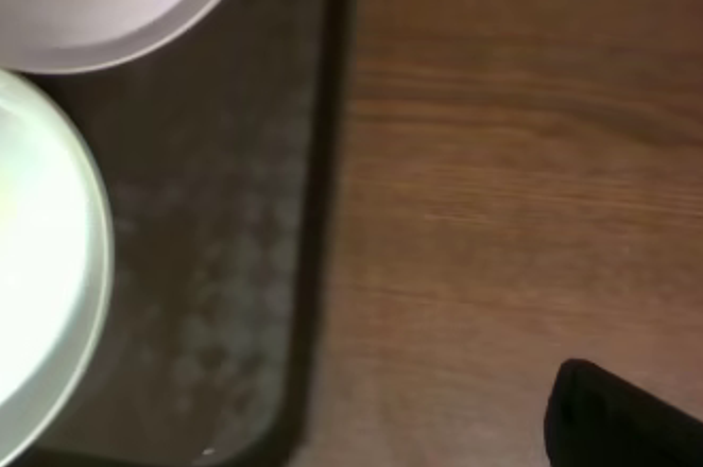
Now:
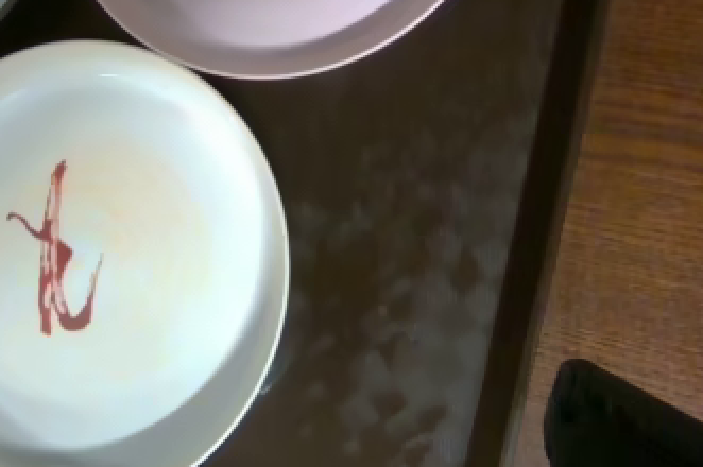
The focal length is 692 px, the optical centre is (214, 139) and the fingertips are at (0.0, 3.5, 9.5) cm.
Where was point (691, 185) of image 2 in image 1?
[438, 134]
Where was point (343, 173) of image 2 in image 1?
[156, 154]
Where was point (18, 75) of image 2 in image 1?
out of view
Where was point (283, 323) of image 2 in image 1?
[108, 301]
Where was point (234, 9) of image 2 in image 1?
[47, 13]
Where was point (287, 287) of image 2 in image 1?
[111, 266]
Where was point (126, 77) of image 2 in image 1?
out of view
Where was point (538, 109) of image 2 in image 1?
[314, 83]
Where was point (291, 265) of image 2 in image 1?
[114, 245]
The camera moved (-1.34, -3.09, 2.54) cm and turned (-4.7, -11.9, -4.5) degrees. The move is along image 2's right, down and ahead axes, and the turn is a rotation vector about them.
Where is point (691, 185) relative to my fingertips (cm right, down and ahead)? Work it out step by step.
Same point in image 1: (438, 134)
Lens distortion: small
Corrected for the turn = (438, 134) rotated by (4.7, 11.9, 4.5) degrees = (614, 99)
Shift in y = 99 − 185 = -86 px
Pixels from centre = 99 − 139 = -40 px
Depth = (focal length × move down − pixels from centre × move ahead) ÷ shift = (692 × (-3.09) − (-40) × 2.54) ÷ (-86) = (-2138.28 − (-101.6)) ÷ (-86) = -2036.68 ÷ (-86) = 23.7 cm
Right of the camera ≈ 16.5 cm
Down from the camera ≈ 1.6 cm
Offset = (right, down, depth) − fingertips = (16.5, 1.6, 23.7) − (0.0, 3.5, 9.5) = (16.5, -1.9, 14.2) cm
Between the fingers? no
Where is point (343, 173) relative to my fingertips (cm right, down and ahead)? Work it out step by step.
Same point in image 1: (156, 154)
Lens distortion: small
Corrected for the turn = (156, 154) rotated by (4.7, 11.9, 4.5) degrees = (302, 98)
Shift in y = 98 − 173 = -75 px
Pixels from centre = 98 − 139 = -41 px
Depth = (focal length × move down − pixels from centre × move ahead) ÷ shift = (692 × (-3.09) − (-41) × 2.54) ÷ (-75) = (-2138.28 − (-104.14)) ÷ (-75) = -2034.14 ÷ (-75) = 27.1 cm
Right of the camera = (x − centre x) × depth ÷ focal length = (343 − 214) × 27.1 ÷ 692 = 5.1 cm
Down from the camera = (y − centre y) × depth ÷ focal length = (173 − 139) × 27.1 ÷ 692 = 1.3 cm
Offset = (right, down, depth) − fingertips = (5.1, 1.3, 27.1) − (0.0, 3.5, 9.5) = (5.1, -2.2, 17.6) cm
Between the fingers? no
